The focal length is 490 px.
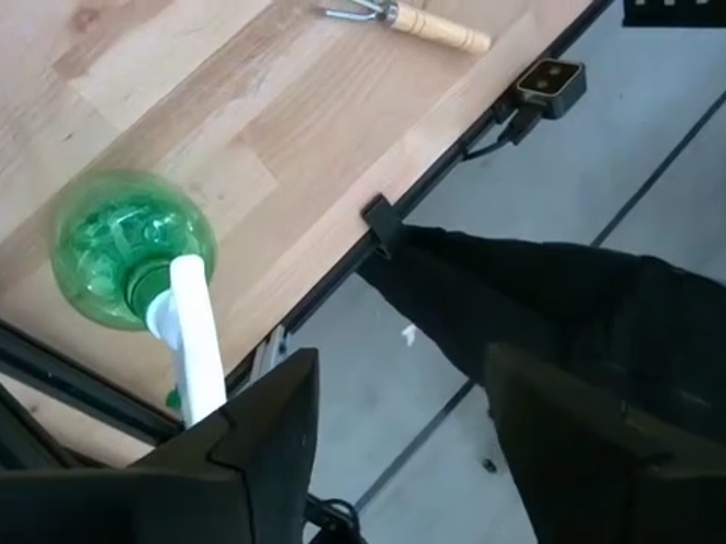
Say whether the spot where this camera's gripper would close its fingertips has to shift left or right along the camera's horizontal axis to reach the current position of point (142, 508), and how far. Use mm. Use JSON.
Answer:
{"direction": "left", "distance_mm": 24}

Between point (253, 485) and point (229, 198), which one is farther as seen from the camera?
point (229, 198)

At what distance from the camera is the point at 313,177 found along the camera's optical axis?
36.5cm

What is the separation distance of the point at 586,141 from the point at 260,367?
6.496 feet

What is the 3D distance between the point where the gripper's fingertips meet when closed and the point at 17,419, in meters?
0.197

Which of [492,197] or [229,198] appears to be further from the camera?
[492,197]

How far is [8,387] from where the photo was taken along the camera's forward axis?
283 millimetres

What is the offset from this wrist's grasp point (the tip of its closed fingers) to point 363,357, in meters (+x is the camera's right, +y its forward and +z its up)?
(-0.007, 1.467, -0.255)

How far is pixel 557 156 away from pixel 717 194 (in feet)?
5.709

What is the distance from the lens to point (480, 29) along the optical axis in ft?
1.327

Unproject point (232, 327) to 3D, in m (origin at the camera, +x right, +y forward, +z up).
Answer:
(-0.100, 0.372, -0.042)

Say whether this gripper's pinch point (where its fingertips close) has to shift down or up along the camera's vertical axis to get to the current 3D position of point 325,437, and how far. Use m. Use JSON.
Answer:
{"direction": "down", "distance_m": 0.531}

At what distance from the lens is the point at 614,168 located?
2197mm

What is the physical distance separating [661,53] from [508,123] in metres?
2.112

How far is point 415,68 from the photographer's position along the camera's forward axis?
38.1 centimetres

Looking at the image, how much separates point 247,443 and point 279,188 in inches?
11.92

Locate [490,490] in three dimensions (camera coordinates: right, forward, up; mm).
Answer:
(638, 2444, -1096)

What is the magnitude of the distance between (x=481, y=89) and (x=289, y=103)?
18.7 centimetres

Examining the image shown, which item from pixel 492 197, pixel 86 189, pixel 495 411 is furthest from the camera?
pixel 492 197

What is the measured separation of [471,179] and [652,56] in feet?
3.473

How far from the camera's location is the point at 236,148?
0.322 m

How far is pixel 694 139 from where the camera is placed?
2.534 meters

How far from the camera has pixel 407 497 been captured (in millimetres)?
2018

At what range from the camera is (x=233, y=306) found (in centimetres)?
36.5

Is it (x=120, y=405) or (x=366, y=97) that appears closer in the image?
(x=120, y=405)

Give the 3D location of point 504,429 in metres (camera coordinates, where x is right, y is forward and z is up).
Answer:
(0.027, 0.095, -0.031)

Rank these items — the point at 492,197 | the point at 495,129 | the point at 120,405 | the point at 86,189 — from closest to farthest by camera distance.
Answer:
the point at 86,189
the point at 120,405
the point at 495,129
the point at 492,197
